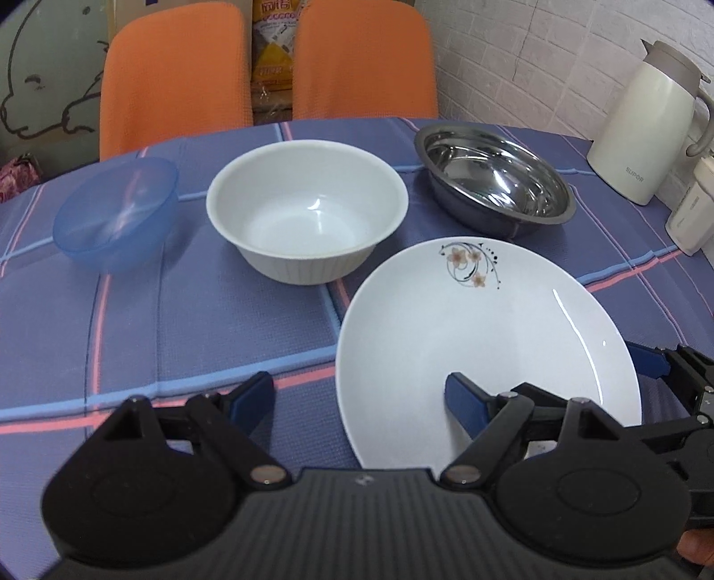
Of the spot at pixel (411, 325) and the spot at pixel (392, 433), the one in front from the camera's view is the spot at pixel (392, 433).
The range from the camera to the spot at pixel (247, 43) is fifty-two centimetres.
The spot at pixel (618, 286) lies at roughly twenty-four centimetres from the camera.
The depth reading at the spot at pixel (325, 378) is sixteen centimetres.
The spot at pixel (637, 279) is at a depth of twenty-five centimetres.
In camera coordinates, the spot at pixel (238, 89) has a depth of fifty-five centimetres.
